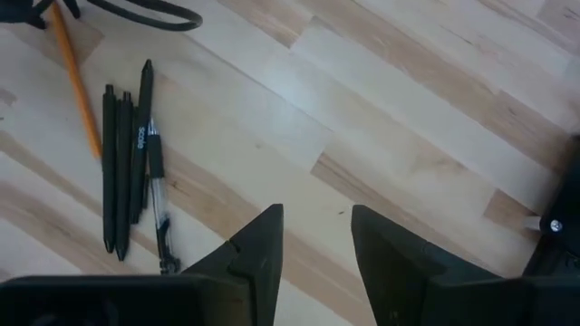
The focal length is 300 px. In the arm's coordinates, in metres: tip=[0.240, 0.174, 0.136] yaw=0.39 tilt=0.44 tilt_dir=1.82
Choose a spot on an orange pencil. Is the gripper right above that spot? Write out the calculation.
Orange pencil: pixel (59, 25)
Where the gripper would land: (290, 197)
Offset right in the picture ≈ -0.212 m
Offset up in the picture ≈ 0.155 m
Picture right, in the arm's axes = (cos(yaw), sin(yaw)) = (cos(0.39), sin(0.39)) = (0.925, 0.380)
Picture up, in the arm's axes = (-sin(yaw), cos(yaw)) = (-0.380, 0.925)
Move = offset right * picture right + offset up * picture up = -0.212 * (0.925, 0.380) + 0.155 * (-0.380, 0.925) = (-0.255, 0.063) m
Target = tip + move = (0.240, 0.174) + (-0.255, 0.063) = (-0.015, 0.237) m
Distance to move = sqrt((-0.255)^2 + 0.063^2) = 0.263 m
Lined up (within 0.02 m)? 0.263 >= 0.02, so no
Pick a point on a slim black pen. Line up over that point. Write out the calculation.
Slim black pen: pixel (125, 114)
Where the gripper would land: (290, 197)
Offset right in the picture ≈ -0.146 m
Offset up in the picture ≈ 0.073 m
Picture right, in the arm's axes = (cos(yaw), sin(yaw)) = (cos(0.39), sin(0.39)) = (0.925, 0.380)
Picture up, in the arm's axes = (-sin(yaw), cos(yaw)) = (-0.380, 0.925)
Move = offset right * picture right + offset up * picture up = -0.146 * (0.925, 0.380) + 0.073 * (-0.380, 0.925) = (-0.163, 0.012) m
Target = tip + move = (0.240, 0.174) + (-0.163, 0.012) = (0.077, 0.186) m
Distance to move = sqrt((-0.163)^2 + 0.012^2) = 0.163 m
Already lined up (within 0.02 m)? 0.163 >= 0.02, so no
